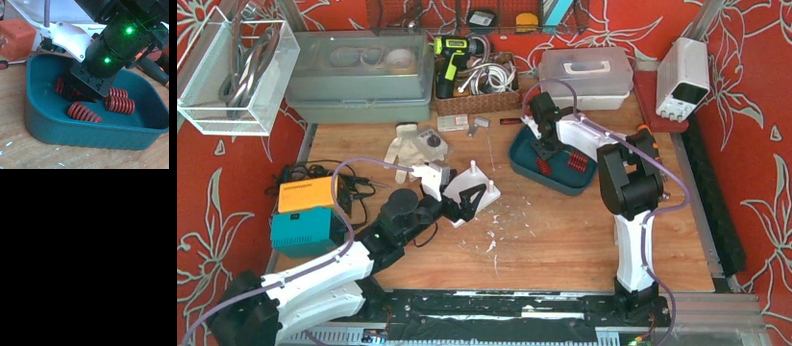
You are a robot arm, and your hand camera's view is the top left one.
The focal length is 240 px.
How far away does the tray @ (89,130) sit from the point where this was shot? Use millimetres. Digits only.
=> 321
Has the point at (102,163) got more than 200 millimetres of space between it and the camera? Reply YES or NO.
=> YES.
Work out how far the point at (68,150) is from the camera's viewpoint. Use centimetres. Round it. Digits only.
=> 35
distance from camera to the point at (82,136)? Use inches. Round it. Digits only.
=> 13
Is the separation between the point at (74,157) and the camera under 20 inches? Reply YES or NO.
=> YES.
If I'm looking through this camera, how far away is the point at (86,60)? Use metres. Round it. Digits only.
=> 0.34
